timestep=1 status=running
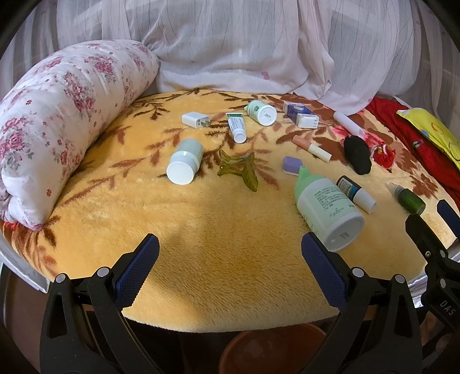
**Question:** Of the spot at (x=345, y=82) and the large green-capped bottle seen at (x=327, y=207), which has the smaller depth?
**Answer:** Should be the large green-capped bottle seen at (x=327, y=207).

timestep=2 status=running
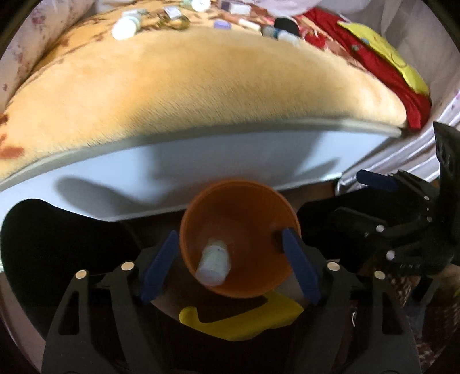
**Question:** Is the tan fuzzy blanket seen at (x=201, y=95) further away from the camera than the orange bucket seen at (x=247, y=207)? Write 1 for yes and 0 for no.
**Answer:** 0

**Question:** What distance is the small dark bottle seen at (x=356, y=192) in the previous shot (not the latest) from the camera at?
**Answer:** The small dark bottle seen at (x=356, y=192) in the previous shot (not the latest) sits about 0.181 m away.

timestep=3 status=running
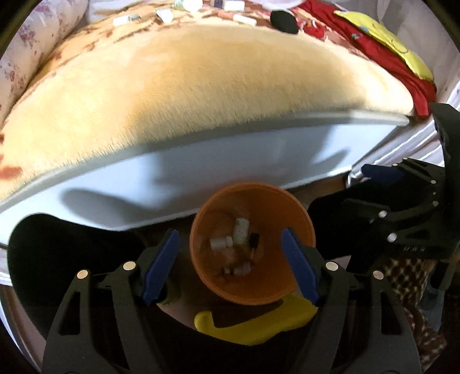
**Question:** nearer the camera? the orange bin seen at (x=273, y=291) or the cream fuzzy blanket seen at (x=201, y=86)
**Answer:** I'd say the cream fuzzy blanket.

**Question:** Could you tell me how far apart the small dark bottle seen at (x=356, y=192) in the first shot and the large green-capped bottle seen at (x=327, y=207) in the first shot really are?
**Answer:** I'd say 0.092 m.

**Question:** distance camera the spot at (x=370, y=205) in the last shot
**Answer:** Looks like 0.122 m.

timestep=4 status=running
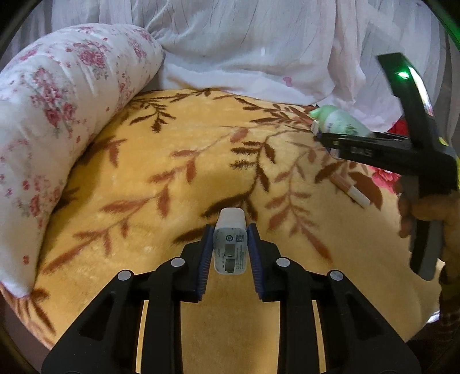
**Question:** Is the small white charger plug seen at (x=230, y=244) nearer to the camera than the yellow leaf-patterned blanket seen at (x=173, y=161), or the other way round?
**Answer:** Should be the small white charger plug.

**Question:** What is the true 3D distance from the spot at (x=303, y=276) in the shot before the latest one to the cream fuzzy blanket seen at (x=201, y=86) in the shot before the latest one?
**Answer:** 0.145 m

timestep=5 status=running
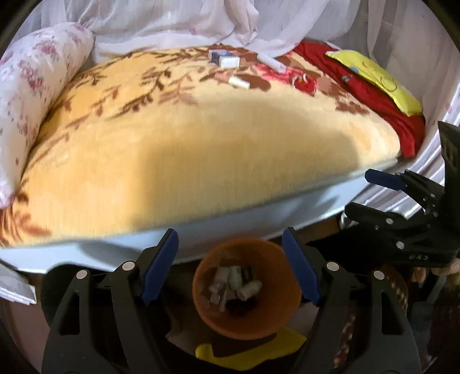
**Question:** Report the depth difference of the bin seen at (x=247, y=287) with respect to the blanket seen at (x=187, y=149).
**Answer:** The bin seen at (x=247, y=287) is farther by 0.316 m.

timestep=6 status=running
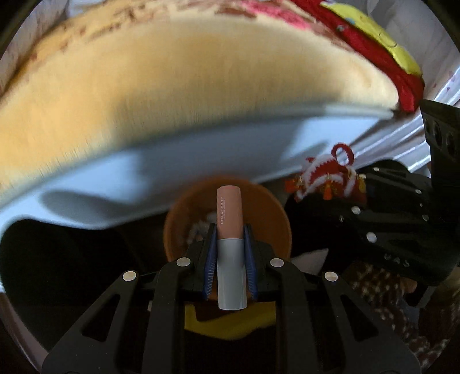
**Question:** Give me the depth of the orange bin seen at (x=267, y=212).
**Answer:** It's 0.392 m away.

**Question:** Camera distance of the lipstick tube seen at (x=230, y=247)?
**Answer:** Its depth is about 0.104 m.

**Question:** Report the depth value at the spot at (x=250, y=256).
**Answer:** The depth is 0.085 m.

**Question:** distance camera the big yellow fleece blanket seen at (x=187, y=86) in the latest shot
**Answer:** Looks like 0.113 m.

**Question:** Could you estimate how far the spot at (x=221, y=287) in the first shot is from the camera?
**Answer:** Roughly 0.127 m.

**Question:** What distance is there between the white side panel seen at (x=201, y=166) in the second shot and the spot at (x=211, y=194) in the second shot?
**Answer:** They're about 0.073 m apart.

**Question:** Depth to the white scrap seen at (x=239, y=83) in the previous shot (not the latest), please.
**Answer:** It's roughly 0.335 m from the lens.

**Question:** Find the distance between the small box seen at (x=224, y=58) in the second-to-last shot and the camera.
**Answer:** Roughly 0.360 m from the viewpoint.

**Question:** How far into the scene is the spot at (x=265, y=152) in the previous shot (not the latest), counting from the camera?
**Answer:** 0.196 m, roughly.

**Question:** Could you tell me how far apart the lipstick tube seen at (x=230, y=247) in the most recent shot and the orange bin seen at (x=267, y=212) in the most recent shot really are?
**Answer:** Estimated: 0.300 m.

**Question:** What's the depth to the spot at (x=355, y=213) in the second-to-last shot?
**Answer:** Maybe 0.132 m.

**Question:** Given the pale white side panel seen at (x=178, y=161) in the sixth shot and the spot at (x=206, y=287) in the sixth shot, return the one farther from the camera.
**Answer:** The pale white side panel seen at (x=178, y=161) in the sixth shot is more distant.

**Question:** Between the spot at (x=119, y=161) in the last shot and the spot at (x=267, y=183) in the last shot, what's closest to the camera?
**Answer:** The spot at (x=119, y=161) in the last shot is closer to the camera.

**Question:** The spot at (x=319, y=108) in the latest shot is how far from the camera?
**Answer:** The depth is 0.189 m.

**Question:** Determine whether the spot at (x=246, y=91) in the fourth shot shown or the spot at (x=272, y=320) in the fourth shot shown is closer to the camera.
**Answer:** It's the spot at (x=272, y=320) in the fourth shot shown.

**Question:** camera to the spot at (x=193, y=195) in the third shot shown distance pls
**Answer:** Around 0.372 m.

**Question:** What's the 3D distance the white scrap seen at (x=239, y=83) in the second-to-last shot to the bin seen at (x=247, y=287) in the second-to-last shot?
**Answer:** My estimate is 0.569 m.

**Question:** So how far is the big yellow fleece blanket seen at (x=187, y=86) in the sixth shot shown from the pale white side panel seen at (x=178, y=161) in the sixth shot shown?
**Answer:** About 0.149 m apart.

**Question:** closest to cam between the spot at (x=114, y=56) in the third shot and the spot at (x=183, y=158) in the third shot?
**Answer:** The spot at (x=114, y=56) in the third shot is the nearer one.

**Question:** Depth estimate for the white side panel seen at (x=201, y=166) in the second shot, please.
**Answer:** The depth is 0.303 m.

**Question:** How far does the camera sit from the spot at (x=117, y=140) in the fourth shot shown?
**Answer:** 0.264 m or so.

